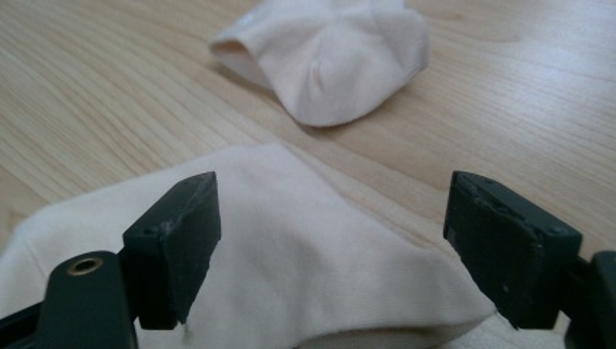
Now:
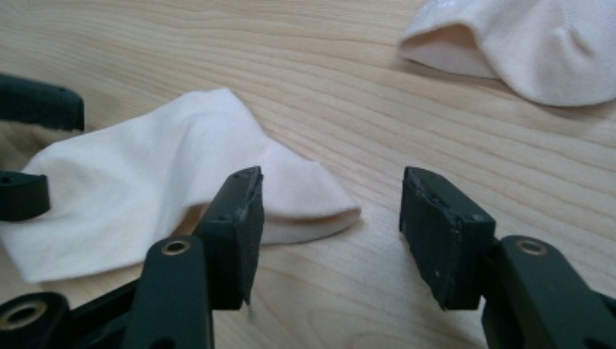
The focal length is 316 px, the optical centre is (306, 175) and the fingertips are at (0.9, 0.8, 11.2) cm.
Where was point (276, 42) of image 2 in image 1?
[130, 23]
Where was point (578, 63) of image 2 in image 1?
[315, 92]
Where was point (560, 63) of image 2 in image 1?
[306, 89]
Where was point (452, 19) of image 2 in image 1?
[233, 37]
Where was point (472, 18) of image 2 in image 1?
[246, 39]
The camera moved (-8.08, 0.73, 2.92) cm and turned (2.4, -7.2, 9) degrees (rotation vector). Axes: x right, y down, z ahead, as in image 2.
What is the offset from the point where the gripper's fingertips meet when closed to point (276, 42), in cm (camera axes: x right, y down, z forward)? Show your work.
Match in image 1: (130, 23)
Lens distortion: small
With the camera's turn undone = (130, 23) rotated by (-2.4, 7.2, -9) degrees = (163, 72)
Disparity in x = 163 − 276 = -113 px
Pixels from centre = 163 − 306 = -143 px
Depth = (focal length × move right − pixels from centre × move ahead) / disparity = (316 × (-8.08) − (-143) × 2.92) / (-113) = (-2553.28 − (-417.56)) / (-113) = -2135.72 / (-113) = 18.9 cm
Right of the camera = (x − centre x) × depth / focal length = (276 − 306) × 18.9 / 316 = -1.8 cm
Down from the camera = (y − centre y) × depth / focal length = (42 − 175) × 18.9 / 316 = -8.0 cm
From the fingertips = (right, down, depth) − fingertips = (-1.8, -8.0, 18.9) − (0.9, 0.8, 11.2) = (-2.7, -8.8, 7.7) cm
Between the fingers? no
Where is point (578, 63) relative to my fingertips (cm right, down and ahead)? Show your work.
Match in image 1: (315, 92)
Lens distortion: small
With the camera's turn undone = (315, 92) rotated by (-2.4, 7.2, -9) degrees = (343, 102)
Disparity in x = 343 − 578 = -235 px
Pixels from centre = 343 − 306 = 37 px
Depth = (focal length × move right − pixels from centre × move ahead) / disparity = (316 × (-8.08) − 37 × 2.92) / (-235) = (-2553.28 − 108.04) / (-235) = -2661.32 / (-235) = 11.3 cm
Right of the camera = (x − centre x) × depth / focal length = (578 − 306) × 11.3 / 316 = 9.7 cm
Down from the camera = (y − centre y) × depth / focal length = (63 − 175) × 11.3 / 316 = -4.0 cm
From the fingertips = (right, down, depth) − fingertips = (9.7, -4.0, 11.3) − (0.9, 0.8, 11.2) = (8.8, -4.8, 0.1) cm
Between the fingers? no
